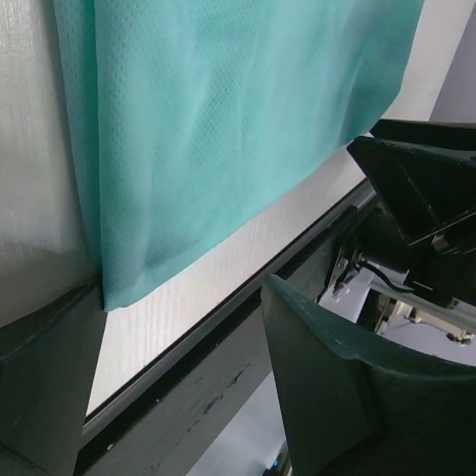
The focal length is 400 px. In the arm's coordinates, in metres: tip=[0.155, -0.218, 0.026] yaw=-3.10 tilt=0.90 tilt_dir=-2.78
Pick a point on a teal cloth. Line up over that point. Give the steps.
Teal cloth: at (210, 95)
Where the gripper would land: (157, 269)
Error right in the picture ≈ 0.027 m
Error up in the picture ≈ 0.061 m
Picture right, in the arm's axes = (cos(yaw), sin(yaw)) = (cos(-3.10), sin(-3.10)) = (-0.999, -0.042)
Picture up, in the arm's axes = (-sin(yaw), cos(yaw)) = (0.042, -0.999)
Move = error right · picture right + error up · picture up = 0.027 · (-0.999, -0.042) + 0.061 · (0.042, -0.999) = (-0.024, -0.062) m
Target = tip + move = (0.155, -0.218) + (-0.024, -0.062) = (0.131, -0.280) m
Length of the move = √((-0.024)² + (-0.062)²) = 0.066 m
Lined up already (within 0.02 m)? 0.066 ≥ 0.02, so no
